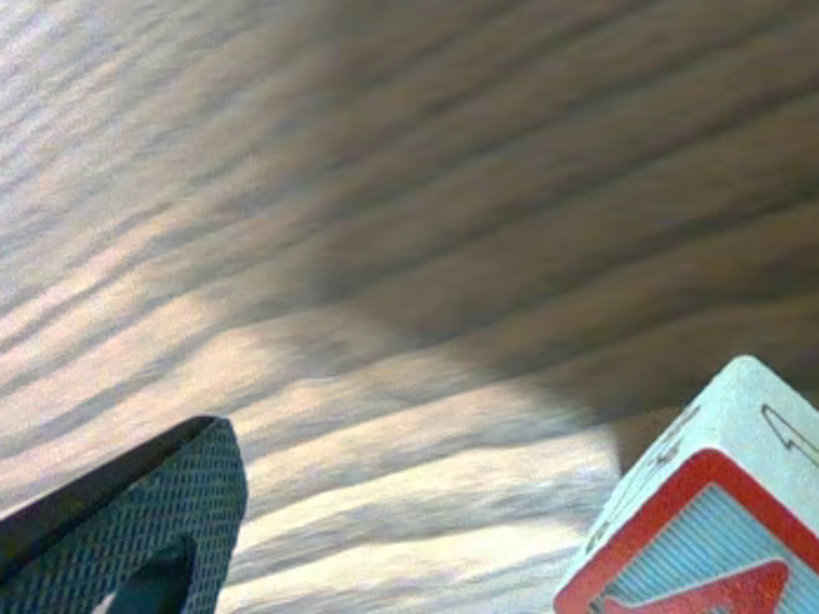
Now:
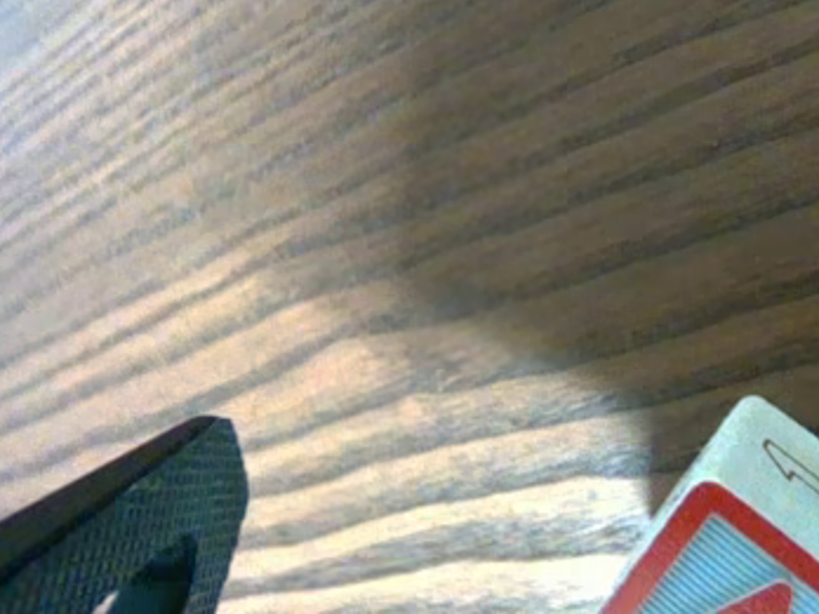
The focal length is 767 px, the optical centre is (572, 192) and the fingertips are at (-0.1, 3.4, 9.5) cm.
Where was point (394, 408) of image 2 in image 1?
[283, 395]
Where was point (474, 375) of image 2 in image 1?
[360, 354]
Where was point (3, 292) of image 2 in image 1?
out of view
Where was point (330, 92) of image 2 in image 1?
[192, 76]
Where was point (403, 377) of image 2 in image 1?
[289, 363]
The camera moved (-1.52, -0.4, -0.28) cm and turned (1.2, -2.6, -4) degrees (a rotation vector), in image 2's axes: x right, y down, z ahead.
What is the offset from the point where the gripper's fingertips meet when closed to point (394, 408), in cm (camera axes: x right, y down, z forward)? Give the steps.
Same point in image 1: (283, 395)
Lens distortion: small
Corrected for the turn = (283, 395) rotated by (-1.2, 2.6, 4) degrees = (307, 390)
Disparity in x = 307 - 394 = -87 px
Pixels from centre = 307 - 572 = -265 px
Depth = (focal length · move right - pixels from centre · move ahead) / disparity = (767 · (-1.52) - (-265) · (-0.28)) / (-87) = (-1165.84 - 74.2) / (-87) = -1240.04 / (-87) = 14.3 cm
Right of the camera = (x - centre x) · depth / focal length = (394 - 572) · 14.3 / 767 = -3.3 cm
Down from the camera = (y - centre y) · depth / focal length = (408 - 192) · 14.3 / 767 = 4.0 cm
Offset = (right, down, depth) - fingertips = (-3.3, 4.0, 14.3) - (-0.1, 3.4, 9.5) = (-3.2, 0.6, 4.8) cm
Between the fingers? no
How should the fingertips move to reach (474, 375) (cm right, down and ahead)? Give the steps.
Same point in image 1: (360, 354)
Lens distortion: small
Corrected for the turn = (360, 354) rotated by (-1.2, 2.6, 4) degrees = (385, 355)
Disparity in x = 385 - 474 = -89 px
Pixels from centre = 385 - 572 = -187 px
Depth = (focal length · move right - pixels from centre · move ahead) / disparity = (767 · (-1.52) - (-187) · (-0.28)) / (-89) = (-1165.84 - 52.36) / (-89) = -1218.2 / (-89) = 13.7 cm
Right of the camera = (x - centre x) · depth / focal length = (474 - 572) · 13.7 / 767 = -1.8 cm
Down from the camera = (y - centre y) · depth / focal length = (375 - 192) · 13.7 / 767 = 3.3 cm
Offset = (right, down, depth) - fingertips = (-1.8, 3.3, 13.7) - (-0.1, 3.4, 9.5) = (-1.7, -0.1, 4.2) cm
Between the fingers? no
